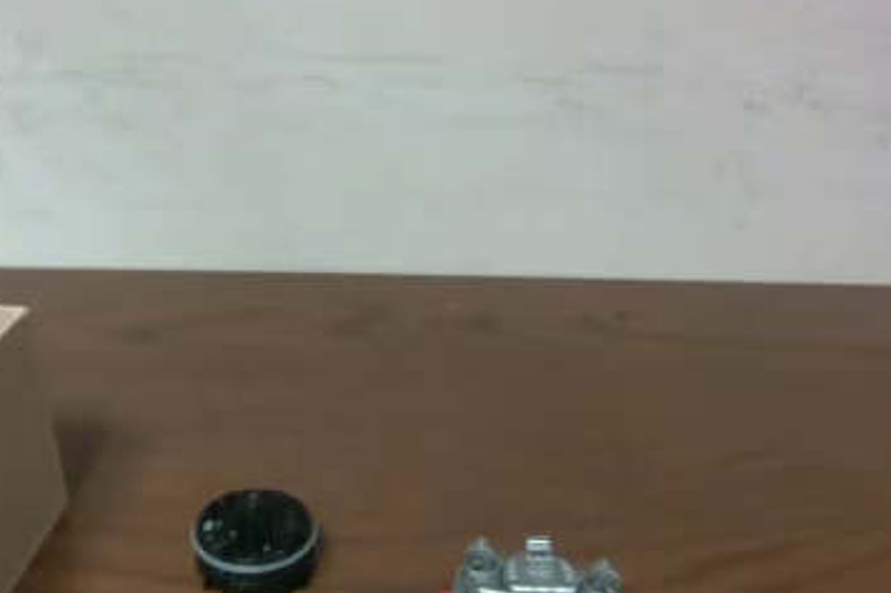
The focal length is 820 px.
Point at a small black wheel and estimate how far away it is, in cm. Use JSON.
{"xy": [256, 534], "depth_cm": 34.3}
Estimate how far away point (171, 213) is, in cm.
60.2
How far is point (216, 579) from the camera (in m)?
0.328
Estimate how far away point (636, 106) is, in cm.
55.9
